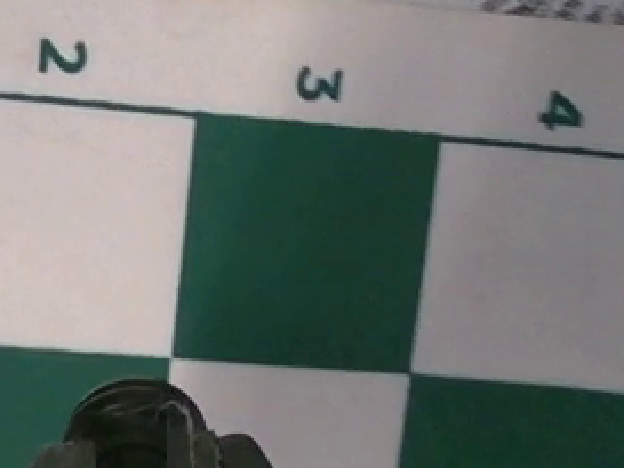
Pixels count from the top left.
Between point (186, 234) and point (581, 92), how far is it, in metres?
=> 0.063
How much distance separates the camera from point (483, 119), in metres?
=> 0.152
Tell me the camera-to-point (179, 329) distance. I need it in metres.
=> 0.147
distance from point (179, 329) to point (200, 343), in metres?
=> 0.004
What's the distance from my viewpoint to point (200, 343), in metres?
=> 0.149
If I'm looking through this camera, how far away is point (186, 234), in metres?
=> 0.144
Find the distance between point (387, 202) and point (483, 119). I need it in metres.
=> 0.019
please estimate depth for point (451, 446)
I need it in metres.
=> 0.162
